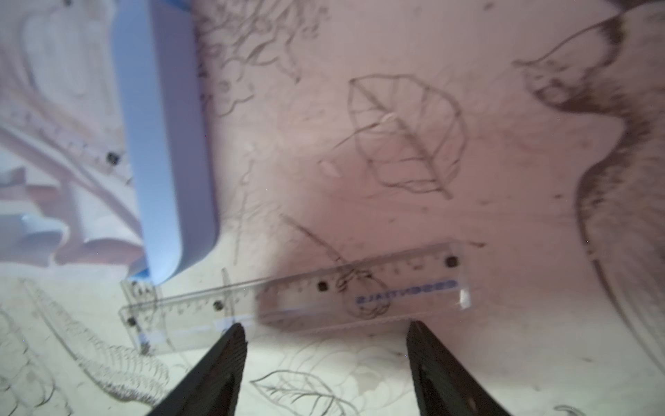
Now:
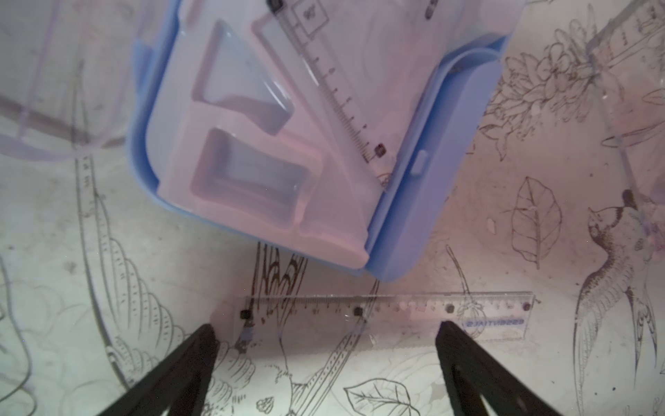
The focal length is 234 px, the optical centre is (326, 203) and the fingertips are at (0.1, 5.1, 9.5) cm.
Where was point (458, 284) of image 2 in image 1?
[322, 255]
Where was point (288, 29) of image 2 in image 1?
out of view
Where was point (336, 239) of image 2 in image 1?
[91, 259]
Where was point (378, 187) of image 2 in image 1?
[133, 192]
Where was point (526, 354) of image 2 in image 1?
[497, 323]
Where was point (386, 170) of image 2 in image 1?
[127, 173]
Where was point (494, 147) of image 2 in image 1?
[279, 71]
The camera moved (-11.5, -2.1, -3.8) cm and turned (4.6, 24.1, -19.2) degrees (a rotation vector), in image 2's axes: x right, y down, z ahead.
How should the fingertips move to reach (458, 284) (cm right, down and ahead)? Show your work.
In image 1: (322, 255)
Lens distortion: small
With the camera's turn undone = (322, 255) rotated by (-4.6, -24.1, 19.2) degrees = (193, 260)
Shift in x = 193 - 458 = -265 px
Pixels from centre = 193 - 326 = -133 px
Depth = (focal length · move right - pixels from centre · move ahead) / shift = (234 · (-11.5) - (-133) · (-3.8)) / (-265) = (-2691 - 505.4) / (-265) = -3196.4 / (-265) = 12.1 cm
Right of the camera ≈ 6.8 cm
Down from the camera ≈ 3.9 cm
From the fingertips = (right, down, depth) - fingertips = (6.8, 3.9, 12.1) - (0.1, 5.1, 9.5) = (6.7, -1.2, 2.6) cm
Between the fingers? no
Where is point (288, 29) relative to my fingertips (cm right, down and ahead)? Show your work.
In image 1: out of view, so can't triangulate
Estimated depth ≈ 7.2 cm
Right of the camera ≈ -1.2 cm
Down from the camera ≈ -5.0 cm
From the fingertips = (right, down, depth) - fingertips = (-1.2, -5.0, 7.2) - (0.1, 5.1, 9.5) = (-1.3, -10.1, -2.3) cm
Between the fingers? no
